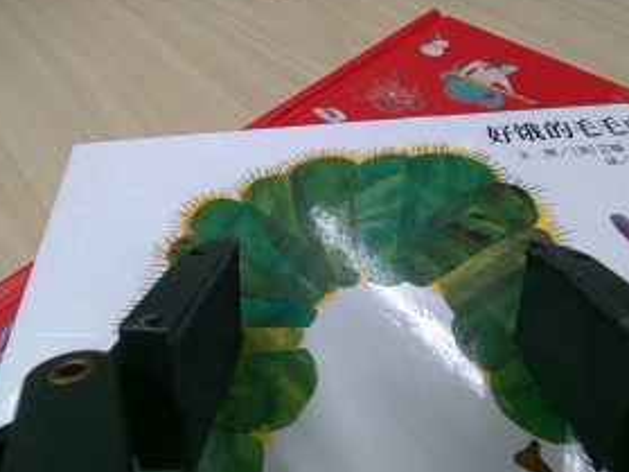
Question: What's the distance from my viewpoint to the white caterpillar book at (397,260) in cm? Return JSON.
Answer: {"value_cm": 11.8}

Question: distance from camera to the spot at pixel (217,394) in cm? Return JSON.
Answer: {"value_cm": 7.9}

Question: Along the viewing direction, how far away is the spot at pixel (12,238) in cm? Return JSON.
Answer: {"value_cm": 16.2}

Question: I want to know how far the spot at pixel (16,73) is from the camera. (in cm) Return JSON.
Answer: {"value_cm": 22.3}

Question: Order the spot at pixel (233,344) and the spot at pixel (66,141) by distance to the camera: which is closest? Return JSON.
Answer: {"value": "spot at pixel (233,344)"}

